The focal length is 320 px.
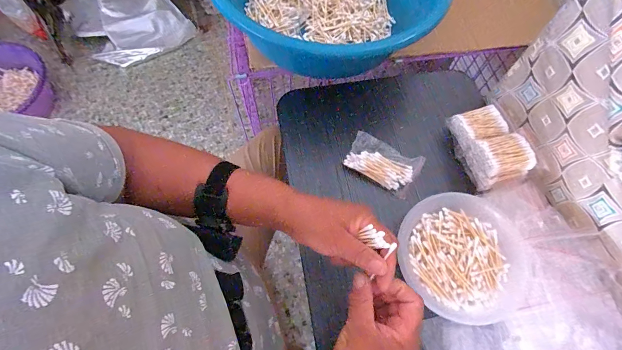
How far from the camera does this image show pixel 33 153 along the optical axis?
214 millimetres

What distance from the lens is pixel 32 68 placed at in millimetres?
1124

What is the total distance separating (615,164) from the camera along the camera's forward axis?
40.8cm

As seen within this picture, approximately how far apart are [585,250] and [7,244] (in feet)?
1.982

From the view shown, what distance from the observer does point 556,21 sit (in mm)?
438

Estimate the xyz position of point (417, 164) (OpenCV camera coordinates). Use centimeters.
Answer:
(17.0, -1.7, 51.0)

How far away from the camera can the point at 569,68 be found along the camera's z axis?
16.96 inches

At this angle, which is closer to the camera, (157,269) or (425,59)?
(157,269)

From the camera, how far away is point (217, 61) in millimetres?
1219

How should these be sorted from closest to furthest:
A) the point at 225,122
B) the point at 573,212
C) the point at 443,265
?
the point at 443,265, the point at 573,212, the point at 225,122

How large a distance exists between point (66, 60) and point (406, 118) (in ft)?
4.088

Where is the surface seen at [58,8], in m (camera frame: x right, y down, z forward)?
(-0.910, -0.599, 1.153)

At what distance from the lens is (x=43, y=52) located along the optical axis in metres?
1.153

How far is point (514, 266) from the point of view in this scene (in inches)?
17.38

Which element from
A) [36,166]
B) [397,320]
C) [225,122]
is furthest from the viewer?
[225,122]

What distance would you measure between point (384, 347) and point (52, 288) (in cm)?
26.4

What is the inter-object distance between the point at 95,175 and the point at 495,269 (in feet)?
1.575

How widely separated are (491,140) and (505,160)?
0.129ft

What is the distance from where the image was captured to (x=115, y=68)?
1.163 meters

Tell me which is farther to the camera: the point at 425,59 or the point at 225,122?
the point at 225,122

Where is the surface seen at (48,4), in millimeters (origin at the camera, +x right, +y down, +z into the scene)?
(-940, -611, 1149)

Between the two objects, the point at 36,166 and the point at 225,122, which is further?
the point at 225,122

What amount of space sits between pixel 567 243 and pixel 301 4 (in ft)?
1.942
